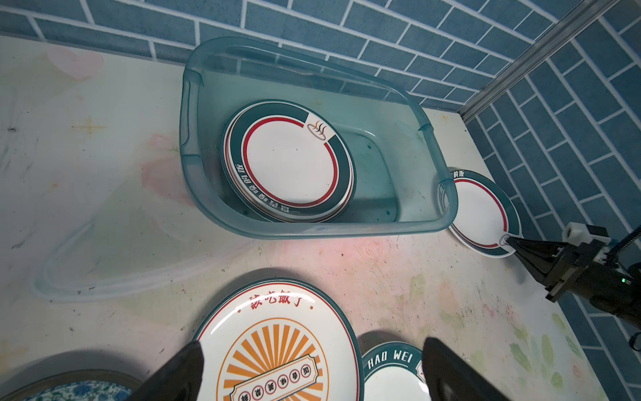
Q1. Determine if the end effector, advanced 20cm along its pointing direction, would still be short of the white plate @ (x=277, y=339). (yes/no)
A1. no

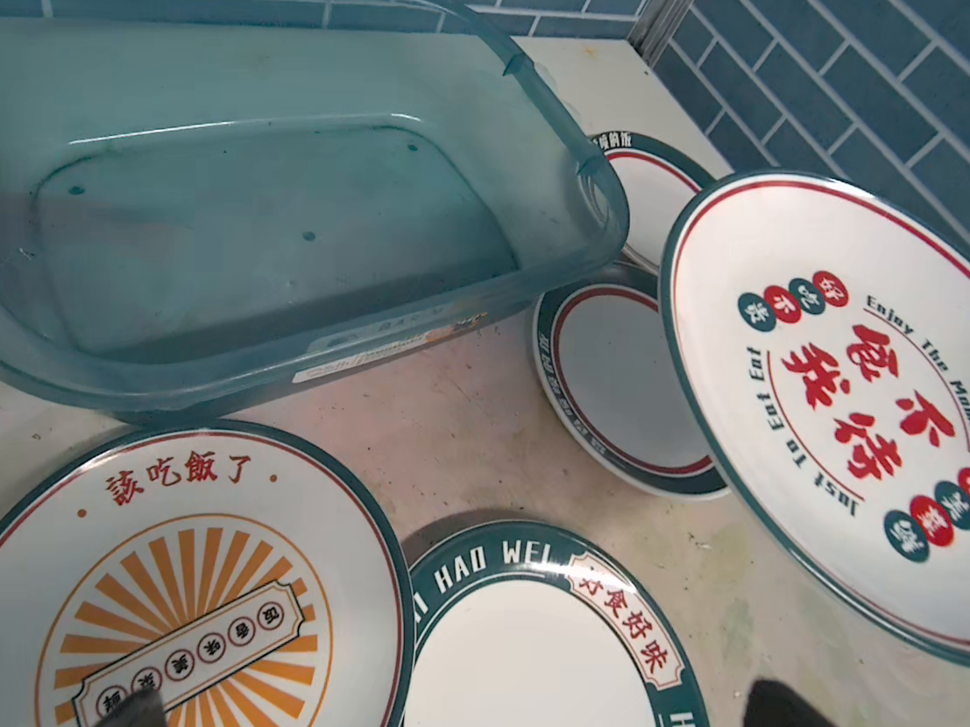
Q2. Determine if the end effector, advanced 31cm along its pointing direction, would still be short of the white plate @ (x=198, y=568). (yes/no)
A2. no

